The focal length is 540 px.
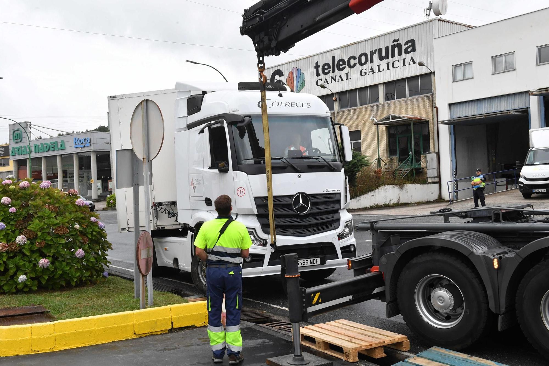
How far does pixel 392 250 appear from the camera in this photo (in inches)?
237

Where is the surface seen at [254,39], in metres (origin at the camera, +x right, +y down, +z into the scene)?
(-0.32, -2.27, 8.52)

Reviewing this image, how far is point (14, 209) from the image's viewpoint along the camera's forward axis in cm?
842

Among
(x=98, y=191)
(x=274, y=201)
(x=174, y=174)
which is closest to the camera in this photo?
(x=274, y=201)

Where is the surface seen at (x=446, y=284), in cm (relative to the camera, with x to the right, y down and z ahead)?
(171, 102, 537)

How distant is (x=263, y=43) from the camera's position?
8.41 m

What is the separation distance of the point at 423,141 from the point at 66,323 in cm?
3015

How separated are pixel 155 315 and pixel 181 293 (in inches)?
98.8

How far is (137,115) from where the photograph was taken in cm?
733

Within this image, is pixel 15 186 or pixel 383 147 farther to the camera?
pixel 383 147

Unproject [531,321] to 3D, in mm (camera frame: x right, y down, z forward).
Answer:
(2260, 1218, 4738)

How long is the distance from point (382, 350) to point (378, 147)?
29521mm

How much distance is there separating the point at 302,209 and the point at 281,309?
149 cm

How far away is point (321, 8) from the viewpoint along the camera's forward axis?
7.70 m

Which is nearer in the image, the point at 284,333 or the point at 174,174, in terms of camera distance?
the point at 284,333

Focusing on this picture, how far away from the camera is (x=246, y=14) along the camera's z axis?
844cm

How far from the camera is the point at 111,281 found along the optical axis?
32.3ft

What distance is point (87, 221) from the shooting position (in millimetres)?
9125

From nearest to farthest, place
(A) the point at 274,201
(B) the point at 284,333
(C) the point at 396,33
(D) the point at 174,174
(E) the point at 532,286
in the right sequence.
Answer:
1. (E) the point at 532,286
2. (B) the point at 284,333
3. (A) the point at 274,201
4. (D) the point at 174,174
5. (C) the point at 396,33

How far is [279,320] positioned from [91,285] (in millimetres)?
3770

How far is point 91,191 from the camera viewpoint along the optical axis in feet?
217

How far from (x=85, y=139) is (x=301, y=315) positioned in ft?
191
